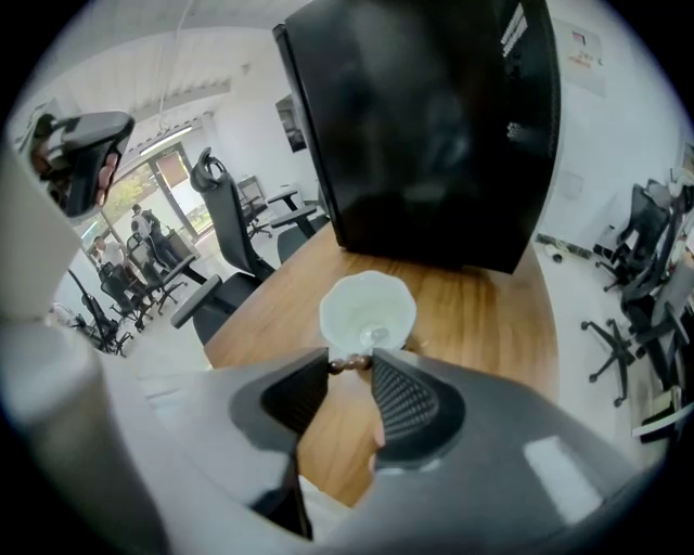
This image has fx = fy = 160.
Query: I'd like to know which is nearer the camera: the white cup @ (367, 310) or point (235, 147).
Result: The white cup @ (367, 310).
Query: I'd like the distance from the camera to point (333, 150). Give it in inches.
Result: ~9.2 in.
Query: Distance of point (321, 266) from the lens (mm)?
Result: ~384 mm.
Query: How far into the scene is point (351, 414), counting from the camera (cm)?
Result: ~16.2 cm.
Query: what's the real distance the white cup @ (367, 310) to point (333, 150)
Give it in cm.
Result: ~25.9 cm.
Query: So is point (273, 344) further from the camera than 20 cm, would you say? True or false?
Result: True.
